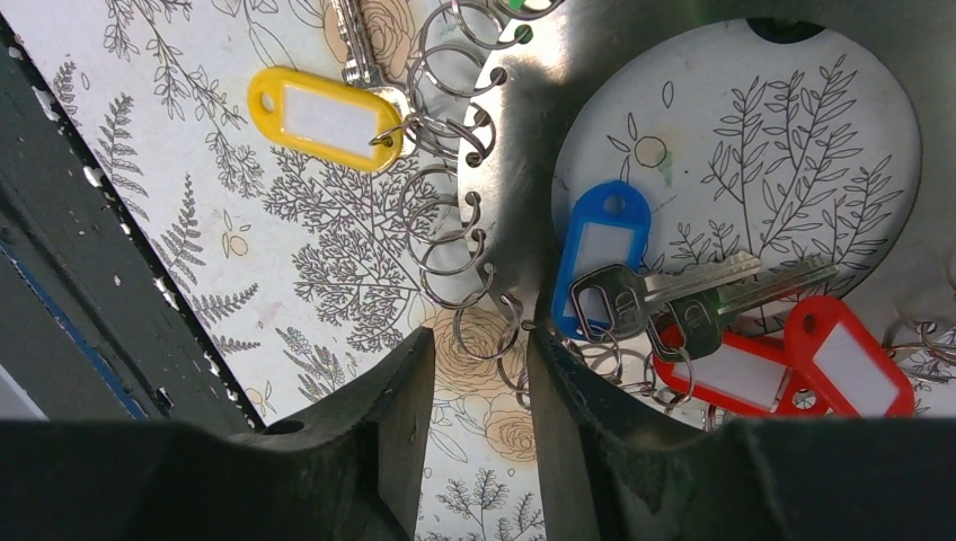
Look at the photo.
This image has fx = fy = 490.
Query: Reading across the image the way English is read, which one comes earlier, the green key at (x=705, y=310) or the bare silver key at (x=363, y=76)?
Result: the bare silver key
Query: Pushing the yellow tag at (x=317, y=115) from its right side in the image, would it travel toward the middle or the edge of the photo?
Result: the edge
